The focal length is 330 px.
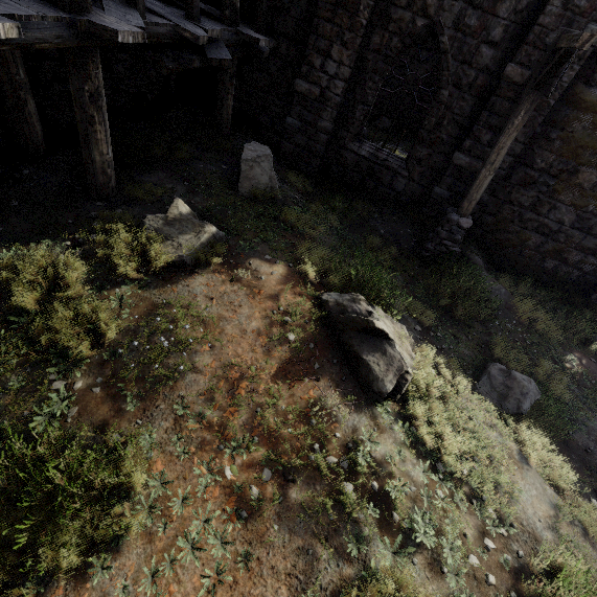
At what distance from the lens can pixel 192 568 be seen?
9.46 ft

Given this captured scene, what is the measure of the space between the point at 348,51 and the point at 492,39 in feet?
10.6

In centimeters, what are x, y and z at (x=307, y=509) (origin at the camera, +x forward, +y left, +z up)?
(337, -9, -212)

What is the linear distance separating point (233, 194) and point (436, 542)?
636 cm

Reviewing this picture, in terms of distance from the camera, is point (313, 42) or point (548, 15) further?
point (313, 42)

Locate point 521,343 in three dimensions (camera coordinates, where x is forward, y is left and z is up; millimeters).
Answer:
(7460, -4842, -979)

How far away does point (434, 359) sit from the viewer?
18.9 feet

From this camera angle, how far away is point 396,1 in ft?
25.6

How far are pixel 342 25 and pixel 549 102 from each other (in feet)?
16.8

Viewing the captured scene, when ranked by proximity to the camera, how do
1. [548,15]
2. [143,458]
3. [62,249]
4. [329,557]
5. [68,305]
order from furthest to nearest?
1. [548,15]
2. [62,249]
3. [68,305]
4. [143,458]
5. [329,557]

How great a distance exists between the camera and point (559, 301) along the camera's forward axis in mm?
9972

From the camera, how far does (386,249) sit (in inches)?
327

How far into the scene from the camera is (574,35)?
211 inches

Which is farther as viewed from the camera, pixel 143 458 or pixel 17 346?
pixel 17 346

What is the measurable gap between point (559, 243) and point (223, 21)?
1034 centimetres

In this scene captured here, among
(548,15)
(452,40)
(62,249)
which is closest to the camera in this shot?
(62,249)

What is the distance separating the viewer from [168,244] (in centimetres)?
527

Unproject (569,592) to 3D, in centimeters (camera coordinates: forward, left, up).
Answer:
(350, -275, -299)

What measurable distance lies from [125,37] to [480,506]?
285 inches

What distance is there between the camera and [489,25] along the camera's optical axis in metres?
7.58

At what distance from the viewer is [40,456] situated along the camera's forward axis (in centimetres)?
287

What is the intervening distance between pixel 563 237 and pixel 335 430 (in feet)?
30.8

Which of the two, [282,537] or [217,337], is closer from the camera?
[282,537]
